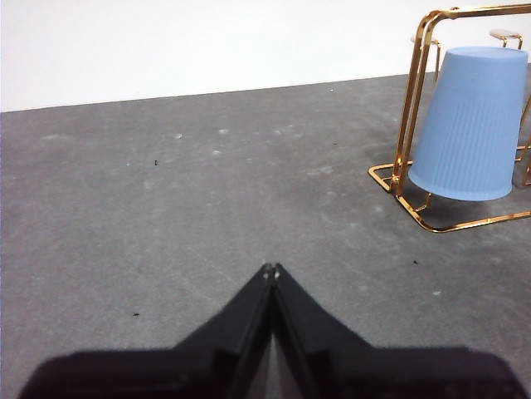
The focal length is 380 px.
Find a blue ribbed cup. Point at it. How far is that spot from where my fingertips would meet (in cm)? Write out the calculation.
Where the fingertips would meet: at (271, 276), depth ≈ 13.3 cm
Blue ribbed cup: at (465, 153), depth ≈ 29.3 cm
Ahead = object depth - fingertip depth = 29.3 - 13.3 = 16.0 cm
Right of the fingertips ≈ 15.0 cm
Down from the fingertips ≈ -6.3 cm
Distance = √(ahead² + right² + down²) = √(16.0² + 15.0² + (-6.3)²) = 22.8 cm
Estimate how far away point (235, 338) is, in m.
0.082
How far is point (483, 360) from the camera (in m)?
0.055
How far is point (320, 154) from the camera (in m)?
0.482
